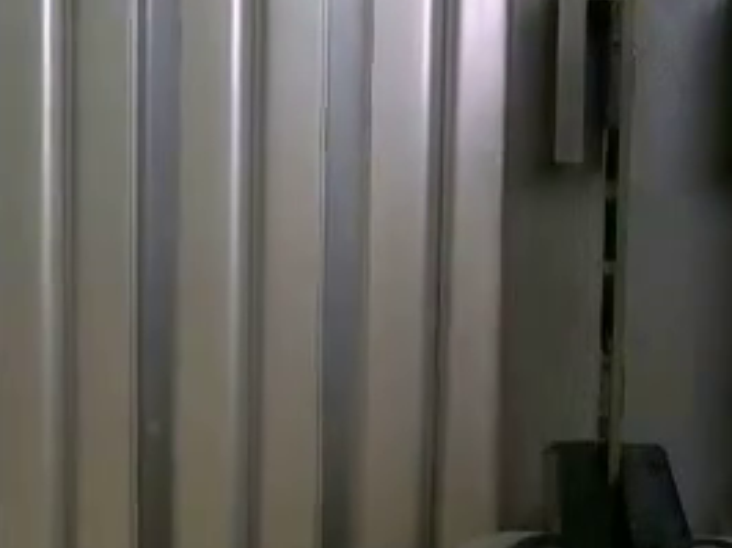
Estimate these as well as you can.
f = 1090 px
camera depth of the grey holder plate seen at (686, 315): 216 mm
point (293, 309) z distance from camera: 235 mm
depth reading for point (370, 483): 238 mm
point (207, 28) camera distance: 228 mm
